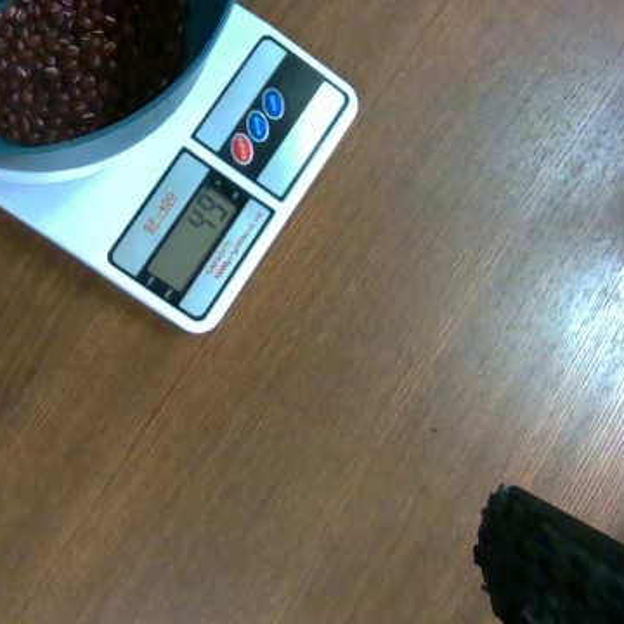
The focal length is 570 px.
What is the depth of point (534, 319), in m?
0.301
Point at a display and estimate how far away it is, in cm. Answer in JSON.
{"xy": [212, 210], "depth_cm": 27.9}
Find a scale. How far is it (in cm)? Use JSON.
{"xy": [169, 219], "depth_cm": 27.6}
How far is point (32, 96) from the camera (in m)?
0.254
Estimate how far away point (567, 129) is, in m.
0.313
